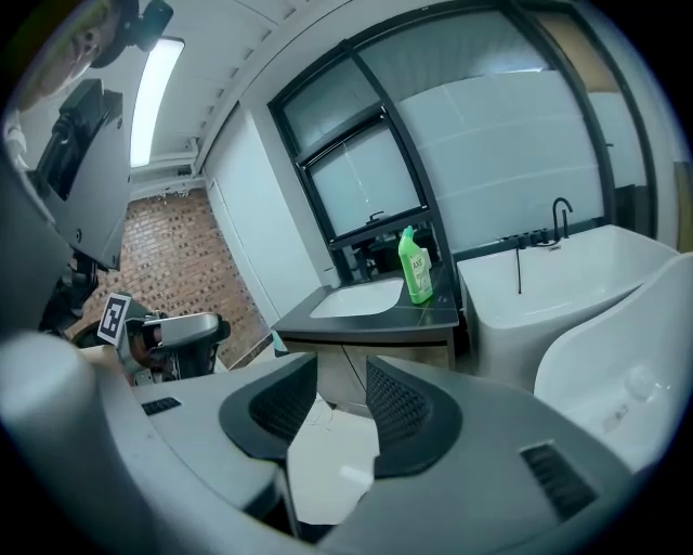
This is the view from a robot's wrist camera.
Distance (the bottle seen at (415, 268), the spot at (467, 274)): 0.655 metres
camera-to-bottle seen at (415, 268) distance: 0.460 metres
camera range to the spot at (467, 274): 0.844 metres
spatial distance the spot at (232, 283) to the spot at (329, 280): 1.668 metres
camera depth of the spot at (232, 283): 1.902 metres
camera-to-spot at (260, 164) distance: 1.135 metres
